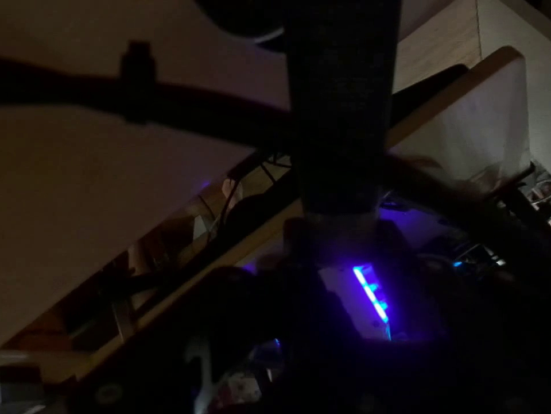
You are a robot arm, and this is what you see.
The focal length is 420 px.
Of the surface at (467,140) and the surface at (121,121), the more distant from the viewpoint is the surface at (467,140).
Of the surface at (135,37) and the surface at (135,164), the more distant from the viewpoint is the surface at (135,164).
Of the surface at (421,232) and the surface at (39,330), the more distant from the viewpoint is the surface at (39,330).
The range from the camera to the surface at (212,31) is 304 mm.
